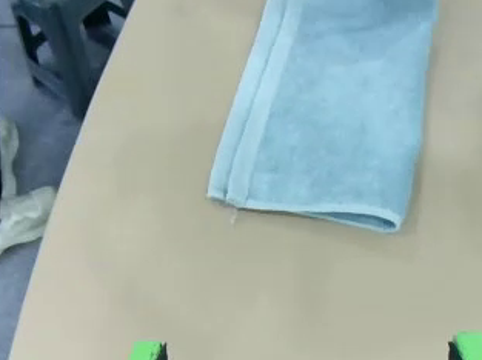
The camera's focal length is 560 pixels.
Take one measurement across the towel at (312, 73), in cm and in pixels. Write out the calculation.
Actual size: about 18.1 cm
Edges: (248, 63), (424, 92)
Apparent size = sqrt((424 - 248)^2 + (92 - 63)^2) = 178 px
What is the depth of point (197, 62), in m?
0.562
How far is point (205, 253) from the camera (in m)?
0.465
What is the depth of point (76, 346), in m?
0.420
